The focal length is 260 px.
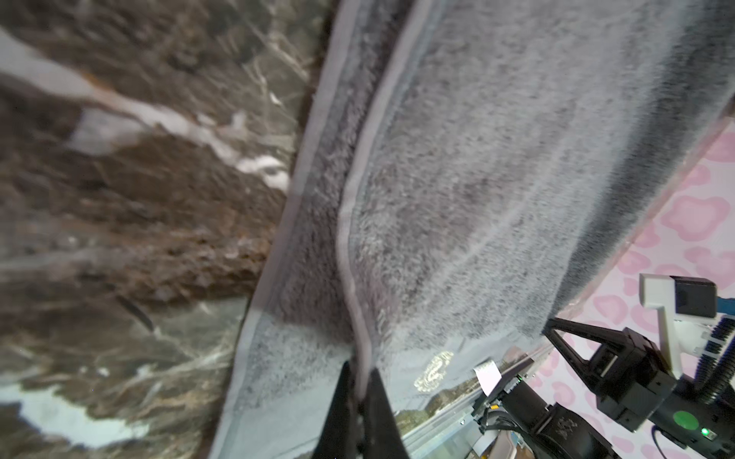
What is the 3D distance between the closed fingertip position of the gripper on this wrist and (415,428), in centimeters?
29.7

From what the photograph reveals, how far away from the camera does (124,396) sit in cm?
8.7

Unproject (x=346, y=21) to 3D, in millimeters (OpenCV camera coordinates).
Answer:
(-3, -50, 67)

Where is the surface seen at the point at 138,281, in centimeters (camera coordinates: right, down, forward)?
(-6.1, 1.4, 7.2)

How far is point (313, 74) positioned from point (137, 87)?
0.039 meters

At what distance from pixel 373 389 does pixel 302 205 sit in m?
0.058

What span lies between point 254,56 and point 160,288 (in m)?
0.066

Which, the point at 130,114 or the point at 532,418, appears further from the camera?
the point at 532,418

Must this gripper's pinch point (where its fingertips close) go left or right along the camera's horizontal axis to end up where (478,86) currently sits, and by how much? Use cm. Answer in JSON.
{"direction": "right", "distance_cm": 3.6}

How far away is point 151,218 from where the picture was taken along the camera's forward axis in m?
0.066

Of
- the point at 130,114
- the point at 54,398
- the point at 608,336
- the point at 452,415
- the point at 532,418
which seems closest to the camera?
the point at 130,114

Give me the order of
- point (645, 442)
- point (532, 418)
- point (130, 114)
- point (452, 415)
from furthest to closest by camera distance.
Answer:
point (645, 442) > point (532, 418) > point (452, 415) > point (130, 114)

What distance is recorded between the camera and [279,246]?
0.090 m

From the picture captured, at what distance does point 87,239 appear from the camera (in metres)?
0.062

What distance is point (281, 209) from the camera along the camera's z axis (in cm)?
8.4

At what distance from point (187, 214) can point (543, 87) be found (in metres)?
0.118

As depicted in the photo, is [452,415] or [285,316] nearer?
[285,316]

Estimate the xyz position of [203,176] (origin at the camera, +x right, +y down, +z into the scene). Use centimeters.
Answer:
(-4.1, -1.3, 6.8)

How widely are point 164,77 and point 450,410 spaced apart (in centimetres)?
45.4

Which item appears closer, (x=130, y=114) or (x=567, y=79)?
(x=130, y=114)

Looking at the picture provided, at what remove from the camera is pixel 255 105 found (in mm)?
66

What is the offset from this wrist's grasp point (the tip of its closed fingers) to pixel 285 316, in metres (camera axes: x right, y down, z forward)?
(-0.030, -0.016, 0.014)

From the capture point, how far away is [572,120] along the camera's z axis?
0.339 ft

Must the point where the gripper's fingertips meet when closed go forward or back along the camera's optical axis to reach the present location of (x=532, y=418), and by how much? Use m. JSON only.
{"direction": "forward", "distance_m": 0.353}

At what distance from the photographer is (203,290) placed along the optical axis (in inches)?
3.29

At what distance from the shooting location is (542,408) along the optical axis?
1.487 ft

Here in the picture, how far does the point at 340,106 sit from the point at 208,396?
11.9 centimetres
